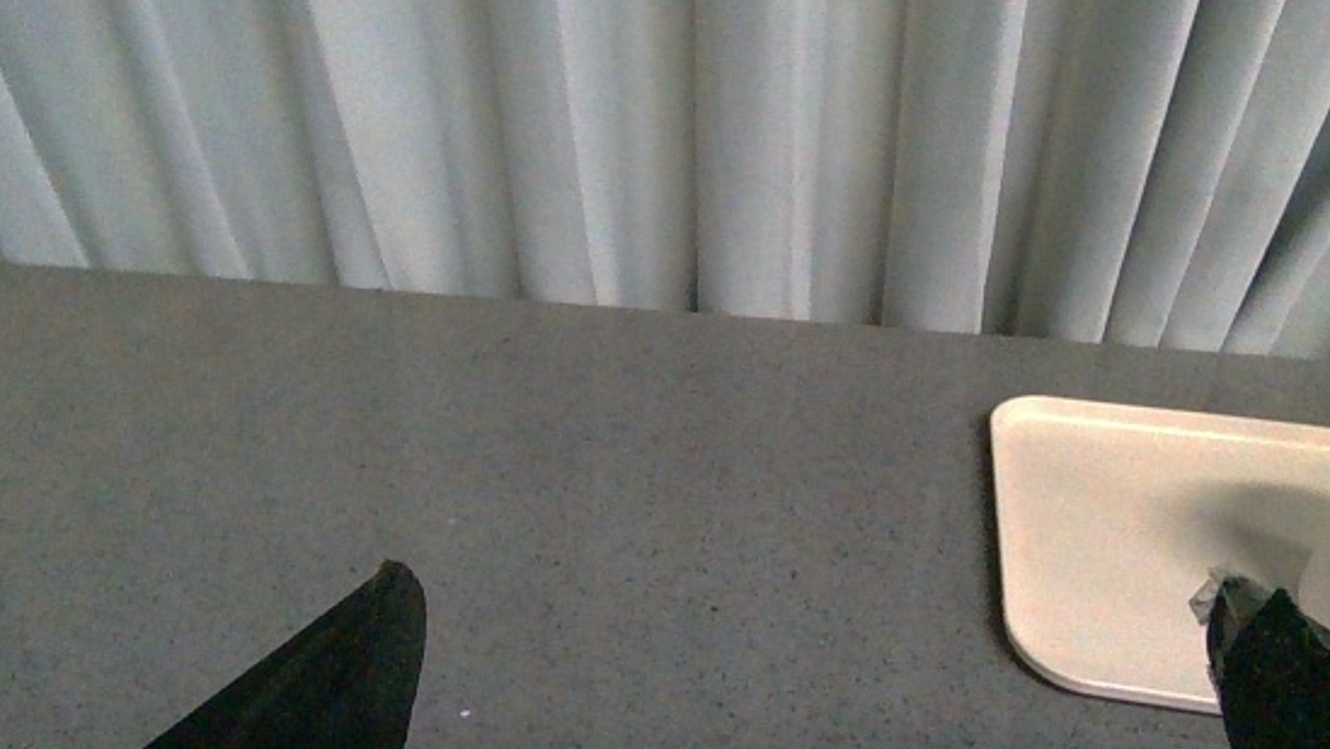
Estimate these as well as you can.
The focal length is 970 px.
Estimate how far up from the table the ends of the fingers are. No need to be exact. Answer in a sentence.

To bring its tips level with the table, the hand must descend 23 cm.

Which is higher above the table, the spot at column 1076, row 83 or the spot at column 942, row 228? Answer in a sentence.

Of the spot at column 1076, row 83 and the spot at column 942, row 228, the spot at column 1076, row 83 is higher.

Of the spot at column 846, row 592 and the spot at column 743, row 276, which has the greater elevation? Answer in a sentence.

The one that's higher is the spot at column 743, row 276.

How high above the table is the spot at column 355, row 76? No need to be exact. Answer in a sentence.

Relative to the table, the height of the spot at column 355, row 76 is 16 cm.

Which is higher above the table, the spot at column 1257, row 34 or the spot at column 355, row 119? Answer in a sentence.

The one that's higher is the spot at column 1257, row 34.

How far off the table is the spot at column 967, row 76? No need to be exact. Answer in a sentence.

Measured up from the table, the spot at column 967, row 76 is at 18 cm.

